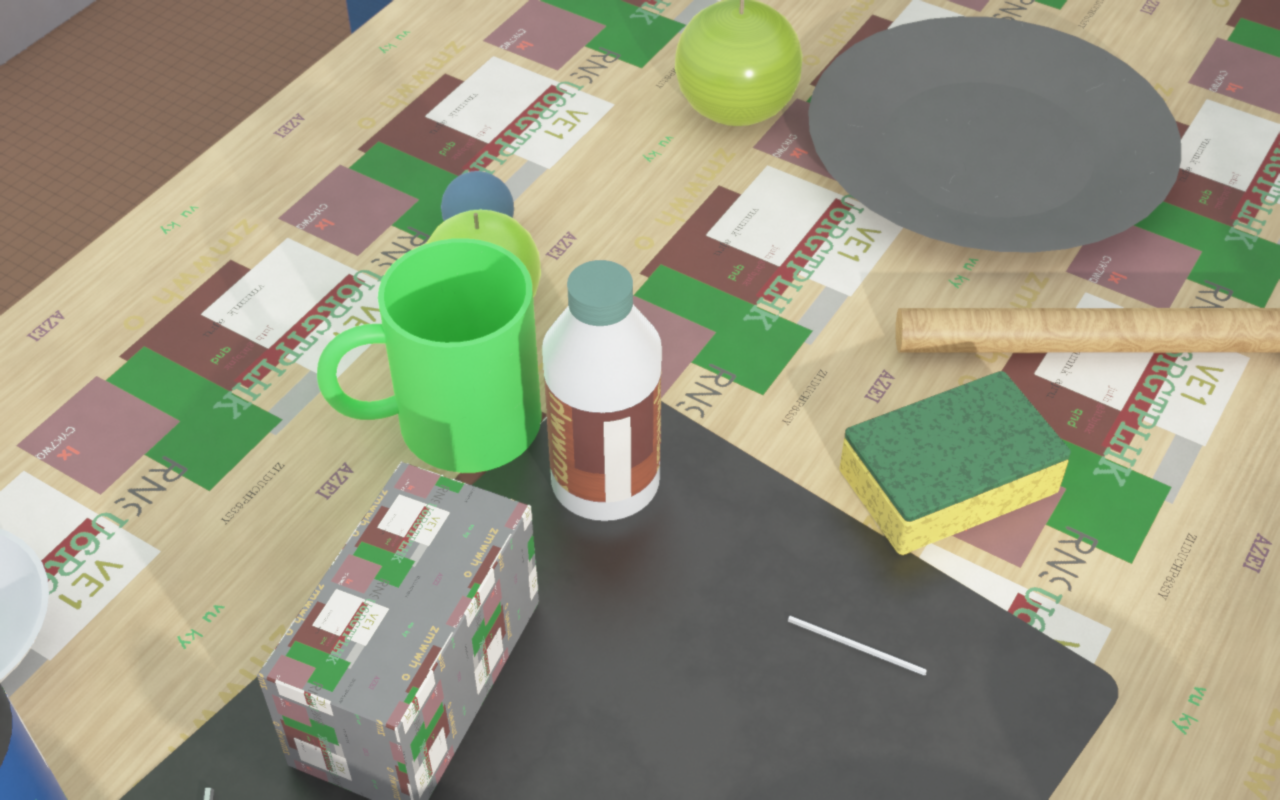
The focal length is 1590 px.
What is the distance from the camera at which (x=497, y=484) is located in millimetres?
822

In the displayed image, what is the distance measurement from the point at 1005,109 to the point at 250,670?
23.23 inches

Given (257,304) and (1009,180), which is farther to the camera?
(1009,180)

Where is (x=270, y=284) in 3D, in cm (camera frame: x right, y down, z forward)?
(-21.5, -6.7, 92.1)

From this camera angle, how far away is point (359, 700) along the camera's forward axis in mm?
649

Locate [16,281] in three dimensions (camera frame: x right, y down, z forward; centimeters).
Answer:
(-87.6, -16.7, 222.7)

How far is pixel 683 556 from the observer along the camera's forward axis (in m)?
0.79

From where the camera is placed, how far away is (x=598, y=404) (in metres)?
0.74

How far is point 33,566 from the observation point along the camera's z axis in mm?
759

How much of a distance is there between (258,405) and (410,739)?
0.27 meters

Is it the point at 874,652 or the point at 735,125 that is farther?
the point at 735,125

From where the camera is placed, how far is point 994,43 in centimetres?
104.9

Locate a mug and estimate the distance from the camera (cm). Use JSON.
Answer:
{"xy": [451, 383], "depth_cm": 77.5}

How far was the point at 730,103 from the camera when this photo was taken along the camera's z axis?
0.97 metres

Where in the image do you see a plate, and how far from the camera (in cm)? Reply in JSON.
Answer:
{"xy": [995, 134], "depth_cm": 100.4}

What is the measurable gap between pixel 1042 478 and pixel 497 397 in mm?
277

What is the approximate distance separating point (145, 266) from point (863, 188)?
0.43 m

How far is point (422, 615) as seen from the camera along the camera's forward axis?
0.68m

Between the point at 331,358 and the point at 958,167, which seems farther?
the point at 958,167
